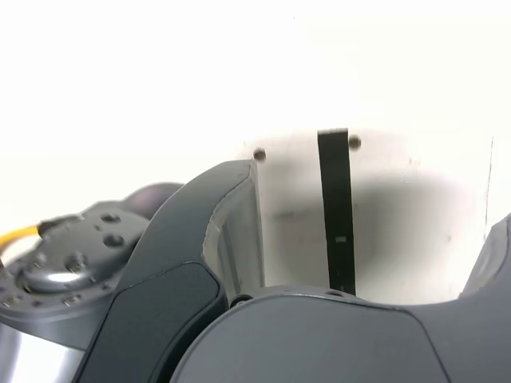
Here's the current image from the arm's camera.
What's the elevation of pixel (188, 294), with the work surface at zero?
0.160 m
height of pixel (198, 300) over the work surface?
0.161 m
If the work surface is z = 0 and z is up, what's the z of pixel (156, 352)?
0.172 m
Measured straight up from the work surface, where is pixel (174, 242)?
0.145 m
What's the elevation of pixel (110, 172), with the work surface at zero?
0.000 m
